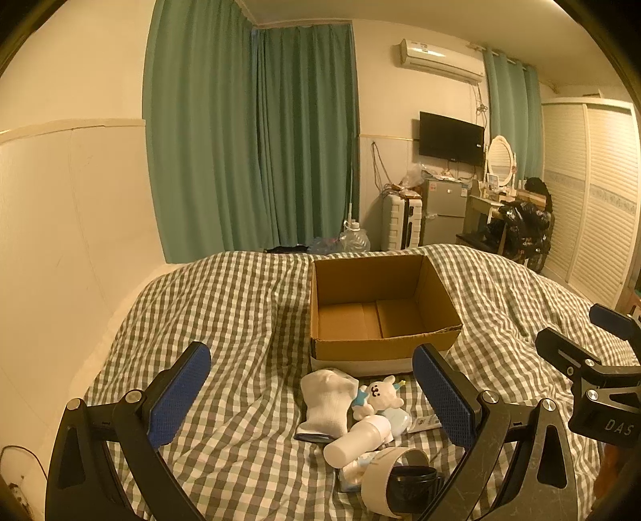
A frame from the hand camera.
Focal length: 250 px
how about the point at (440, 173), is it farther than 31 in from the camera Yep
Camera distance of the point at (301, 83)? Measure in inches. Estimated at 70.1 in.
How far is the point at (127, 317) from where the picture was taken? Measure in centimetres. Looks like 41.1 cm.
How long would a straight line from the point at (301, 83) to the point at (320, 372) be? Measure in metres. It's about 2.403 m.
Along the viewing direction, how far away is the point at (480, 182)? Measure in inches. That's 74.0 in.
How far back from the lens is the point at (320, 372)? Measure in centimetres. Somewhere near 30.3 cm.
